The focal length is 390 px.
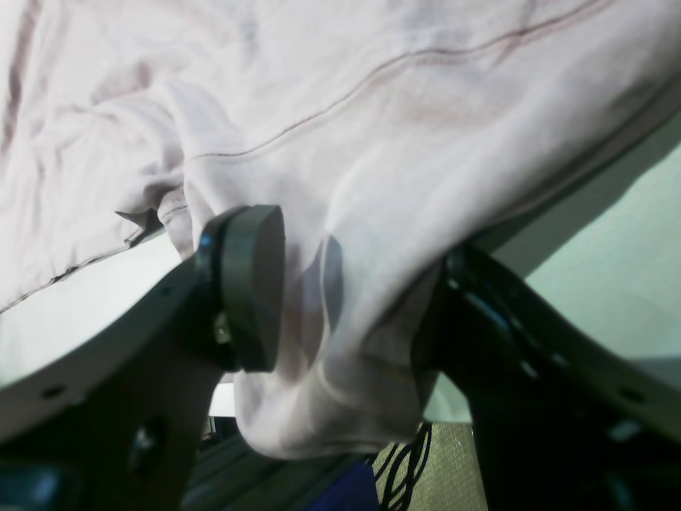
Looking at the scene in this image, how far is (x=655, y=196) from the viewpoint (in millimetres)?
91

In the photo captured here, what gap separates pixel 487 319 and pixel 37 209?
360 millimetres

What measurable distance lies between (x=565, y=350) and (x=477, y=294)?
0.020 m

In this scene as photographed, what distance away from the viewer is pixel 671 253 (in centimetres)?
9.0

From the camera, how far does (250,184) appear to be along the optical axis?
138 millimetres

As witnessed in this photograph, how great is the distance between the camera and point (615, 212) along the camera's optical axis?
96mm

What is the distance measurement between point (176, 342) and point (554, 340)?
67 mm

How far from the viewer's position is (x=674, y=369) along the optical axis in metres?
0.089

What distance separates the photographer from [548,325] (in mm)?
65

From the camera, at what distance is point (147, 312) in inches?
2.98

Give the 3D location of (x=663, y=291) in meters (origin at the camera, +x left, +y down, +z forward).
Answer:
(-0.080, 0.009, 0.091)

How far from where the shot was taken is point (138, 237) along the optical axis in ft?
0.725

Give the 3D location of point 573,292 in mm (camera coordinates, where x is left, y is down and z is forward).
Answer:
(-63, 10, 101)

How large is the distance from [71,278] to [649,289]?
0.329 m

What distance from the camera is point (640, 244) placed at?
0.093m

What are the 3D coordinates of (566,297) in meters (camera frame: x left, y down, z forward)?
(-0.062, 0.011, 0.102)

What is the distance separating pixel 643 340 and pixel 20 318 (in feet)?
1.438
